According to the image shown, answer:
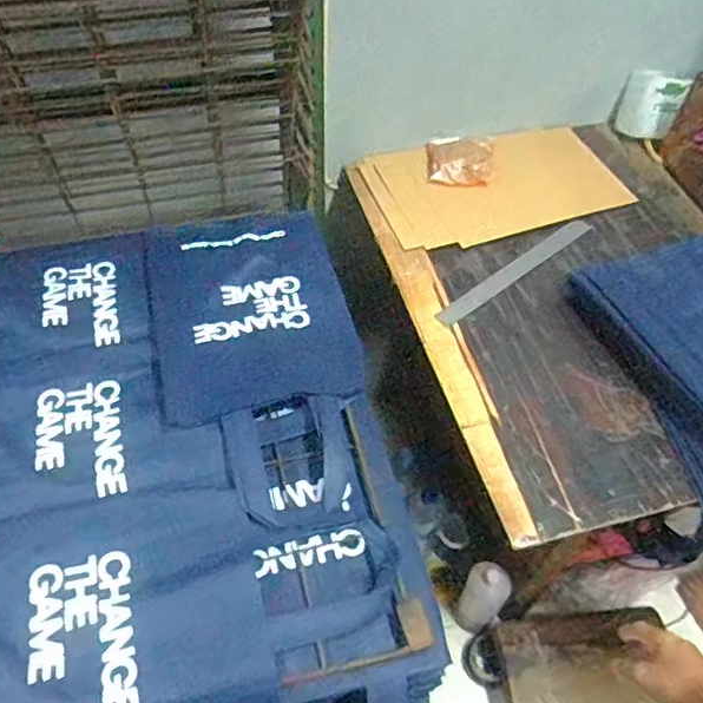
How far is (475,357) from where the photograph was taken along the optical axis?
87.9 cm

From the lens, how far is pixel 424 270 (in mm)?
970

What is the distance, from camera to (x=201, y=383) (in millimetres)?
771

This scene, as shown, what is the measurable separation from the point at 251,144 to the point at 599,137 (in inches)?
26.59

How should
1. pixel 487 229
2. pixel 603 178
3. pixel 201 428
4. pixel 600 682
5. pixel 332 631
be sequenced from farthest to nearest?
pixel 600 682, pixel 603 178, pixel 487 229, pixel 201 428, pixel 332 631

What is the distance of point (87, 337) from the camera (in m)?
0.820

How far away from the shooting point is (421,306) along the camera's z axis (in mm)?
929

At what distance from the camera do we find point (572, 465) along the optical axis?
2.567 feet

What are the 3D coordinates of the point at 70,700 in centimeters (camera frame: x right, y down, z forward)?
(-24.9, 30.9, 58.3)

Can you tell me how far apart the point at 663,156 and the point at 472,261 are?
0.424 meters

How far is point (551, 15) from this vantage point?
114.7 centimetres

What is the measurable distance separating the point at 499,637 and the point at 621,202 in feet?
2.798

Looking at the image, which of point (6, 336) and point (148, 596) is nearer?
point (148, 596)

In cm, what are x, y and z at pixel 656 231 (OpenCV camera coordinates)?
(47.9, -18.8, 103.5)

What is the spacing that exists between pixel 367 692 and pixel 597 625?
0.974 metres

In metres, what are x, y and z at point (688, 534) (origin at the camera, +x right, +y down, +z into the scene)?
(0.573, 0.312, 1.132)

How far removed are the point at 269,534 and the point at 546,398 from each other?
1.272 ft

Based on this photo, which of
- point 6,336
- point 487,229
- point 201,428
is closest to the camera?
point 201,428

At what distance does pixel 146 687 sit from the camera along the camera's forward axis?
58.8 cm

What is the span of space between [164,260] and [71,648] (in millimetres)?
493

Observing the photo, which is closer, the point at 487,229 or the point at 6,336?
the point at 6,336

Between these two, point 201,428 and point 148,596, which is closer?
point 148,596

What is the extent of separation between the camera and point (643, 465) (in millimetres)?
788
